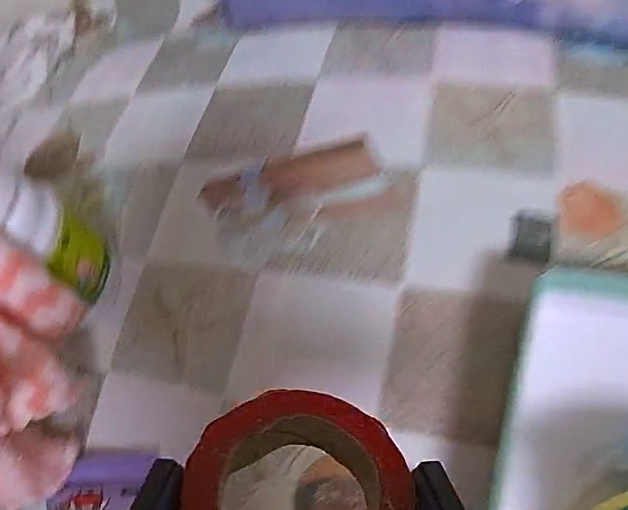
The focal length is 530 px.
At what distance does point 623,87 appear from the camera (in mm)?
243

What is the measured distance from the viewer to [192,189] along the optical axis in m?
0.278

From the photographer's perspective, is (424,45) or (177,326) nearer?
(177,326)

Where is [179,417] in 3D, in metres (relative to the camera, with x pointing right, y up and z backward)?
(-0.059, -0.070, -0.218)

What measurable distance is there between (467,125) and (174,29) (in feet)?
0.785

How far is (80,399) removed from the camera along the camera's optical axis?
0.235 m

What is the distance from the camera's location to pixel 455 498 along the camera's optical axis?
0.093m

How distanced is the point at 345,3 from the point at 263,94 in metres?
0.080

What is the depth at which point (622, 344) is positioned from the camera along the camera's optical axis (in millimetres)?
179

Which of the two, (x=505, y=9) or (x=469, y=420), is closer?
(x=469, y=420)

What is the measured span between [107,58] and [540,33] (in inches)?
12.21

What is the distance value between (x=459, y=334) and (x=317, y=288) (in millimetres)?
65

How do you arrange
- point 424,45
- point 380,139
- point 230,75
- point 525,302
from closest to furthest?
1. point 525,302
2. point 380,139
3. point 424,45
4. point 230,75

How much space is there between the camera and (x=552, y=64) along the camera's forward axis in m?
0.260

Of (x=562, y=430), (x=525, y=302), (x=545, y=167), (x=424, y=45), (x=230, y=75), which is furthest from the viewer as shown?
(x=230, y=75)

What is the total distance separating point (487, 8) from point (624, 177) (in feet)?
0.425

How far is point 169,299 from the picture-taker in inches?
9.77

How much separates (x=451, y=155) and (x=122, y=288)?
0.583 ft

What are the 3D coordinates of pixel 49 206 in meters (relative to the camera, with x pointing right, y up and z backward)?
(-0.115, 0.025, -0.211)

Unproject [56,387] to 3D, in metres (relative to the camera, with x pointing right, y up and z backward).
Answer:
(-0.100, -0.049, -0.181)

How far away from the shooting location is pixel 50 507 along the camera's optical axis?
19.3 centimetres

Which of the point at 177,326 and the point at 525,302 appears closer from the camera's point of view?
the point at 525,302

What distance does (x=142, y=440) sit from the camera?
0.710 ft
